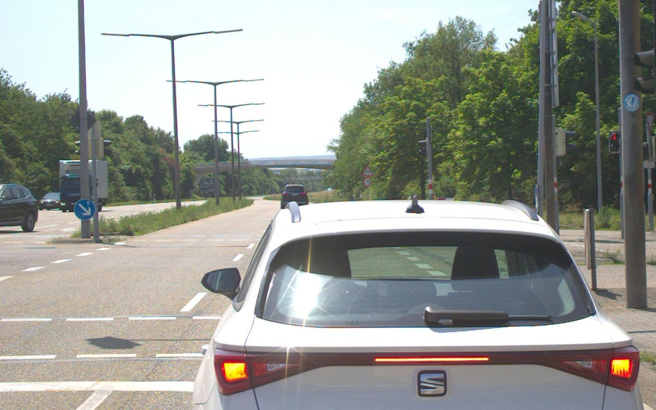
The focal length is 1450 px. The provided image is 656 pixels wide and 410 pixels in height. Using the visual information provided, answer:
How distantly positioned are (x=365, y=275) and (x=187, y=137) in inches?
2581

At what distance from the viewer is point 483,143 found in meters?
63.9

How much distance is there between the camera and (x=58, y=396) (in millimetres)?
10449

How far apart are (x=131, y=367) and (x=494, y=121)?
55.5 metres

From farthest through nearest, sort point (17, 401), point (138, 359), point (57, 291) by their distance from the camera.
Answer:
point (57, 291), point (138, 359), point (17, 401)

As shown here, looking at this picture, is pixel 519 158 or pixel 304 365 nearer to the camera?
pixel 304 365

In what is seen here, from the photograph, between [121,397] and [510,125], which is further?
[510,125]

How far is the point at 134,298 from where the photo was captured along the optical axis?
63.4 ft

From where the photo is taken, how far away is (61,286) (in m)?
22.0

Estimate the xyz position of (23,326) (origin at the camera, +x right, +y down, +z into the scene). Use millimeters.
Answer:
(-3285, 1303, 15621)

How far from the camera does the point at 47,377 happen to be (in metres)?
11.5

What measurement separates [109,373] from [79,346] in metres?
2.14

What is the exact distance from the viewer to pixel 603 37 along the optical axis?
198 ft

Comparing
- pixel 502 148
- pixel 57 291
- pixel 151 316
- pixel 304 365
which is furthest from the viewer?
pixel 502 148

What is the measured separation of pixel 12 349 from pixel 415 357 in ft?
30.5

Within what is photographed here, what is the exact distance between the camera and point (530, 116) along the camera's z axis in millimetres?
63694

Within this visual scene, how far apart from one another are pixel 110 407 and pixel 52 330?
547 cm

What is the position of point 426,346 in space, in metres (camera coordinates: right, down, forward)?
(0.33, 0.47, 4.80)

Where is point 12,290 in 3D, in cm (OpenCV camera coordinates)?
(-459, 124, 2103)

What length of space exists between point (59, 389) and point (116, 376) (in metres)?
0.76

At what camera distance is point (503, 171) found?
67.2 meters

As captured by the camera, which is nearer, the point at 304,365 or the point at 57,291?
the point at 304,365

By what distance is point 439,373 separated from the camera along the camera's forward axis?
4.78 meters
